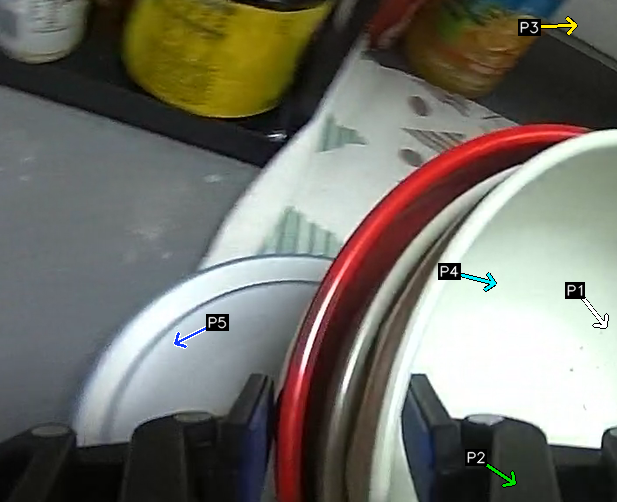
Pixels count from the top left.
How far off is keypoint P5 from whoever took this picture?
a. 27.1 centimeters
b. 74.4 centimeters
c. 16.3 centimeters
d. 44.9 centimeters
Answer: a.
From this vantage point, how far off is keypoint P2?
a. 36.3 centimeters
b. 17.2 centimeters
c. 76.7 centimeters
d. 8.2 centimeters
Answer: d.
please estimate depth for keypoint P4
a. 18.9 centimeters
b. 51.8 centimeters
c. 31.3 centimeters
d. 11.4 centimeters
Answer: a.
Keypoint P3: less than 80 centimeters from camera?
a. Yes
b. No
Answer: a.
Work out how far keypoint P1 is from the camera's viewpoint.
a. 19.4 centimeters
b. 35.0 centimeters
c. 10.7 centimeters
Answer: a.
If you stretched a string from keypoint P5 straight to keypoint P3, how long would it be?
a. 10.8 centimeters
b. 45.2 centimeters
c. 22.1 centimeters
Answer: b.
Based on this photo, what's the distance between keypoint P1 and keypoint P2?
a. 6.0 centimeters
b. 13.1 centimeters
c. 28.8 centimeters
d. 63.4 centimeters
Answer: b.
